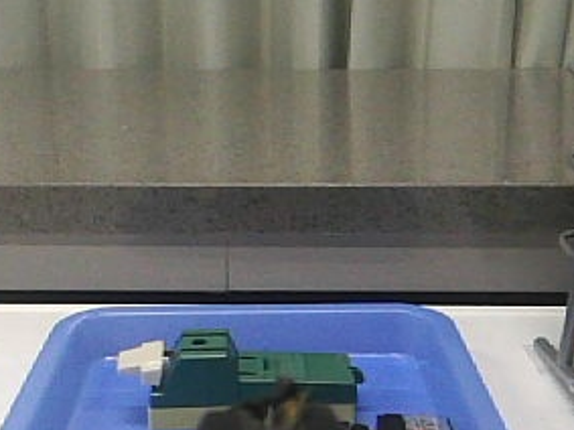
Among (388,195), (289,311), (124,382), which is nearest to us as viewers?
(124,382)

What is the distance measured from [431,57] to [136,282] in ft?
2.148

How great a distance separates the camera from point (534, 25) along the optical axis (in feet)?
4.189

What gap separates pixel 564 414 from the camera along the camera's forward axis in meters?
0.591

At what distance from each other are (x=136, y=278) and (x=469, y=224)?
256mm

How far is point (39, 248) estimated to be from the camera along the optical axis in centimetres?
75.6

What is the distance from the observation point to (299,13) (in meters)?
1.280

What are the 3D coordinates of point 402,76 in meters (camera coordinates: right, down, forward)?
(0.143, -0.172, 1.241)

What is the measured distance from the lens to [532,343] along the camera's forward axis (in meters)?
0.688

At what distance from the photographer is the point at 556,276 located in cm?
75.8

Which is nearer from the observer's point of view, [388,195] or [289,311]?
[289,311]

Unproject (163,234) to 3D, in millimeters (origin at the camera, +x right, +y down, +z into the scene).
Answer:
(-94, 15, 751)

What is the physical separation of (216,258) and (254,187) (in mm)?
65

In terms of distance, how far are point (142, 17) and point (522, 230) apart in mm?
721

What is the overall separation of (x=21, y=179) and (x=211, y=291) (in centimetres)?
16.8

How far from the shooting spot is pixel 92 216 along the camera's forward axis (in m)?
0.745

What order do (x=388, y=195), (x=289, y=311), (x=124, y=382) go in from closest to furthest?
1. (x=124, y=382)
2. (x=289, y=311)
3. (x=388, y=195)

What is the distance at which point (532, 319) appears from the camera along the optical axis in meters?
0.726

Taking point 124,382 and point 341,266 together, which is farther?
point 341,266

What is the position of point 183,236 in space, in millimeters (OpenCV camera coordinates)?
(-78, 16, 751)

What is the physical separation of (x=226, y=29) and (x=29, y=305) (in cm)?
62.5

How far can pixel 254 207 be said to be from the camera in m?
0.741

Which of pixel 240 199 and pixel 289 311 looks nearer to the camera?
pixel 289 311
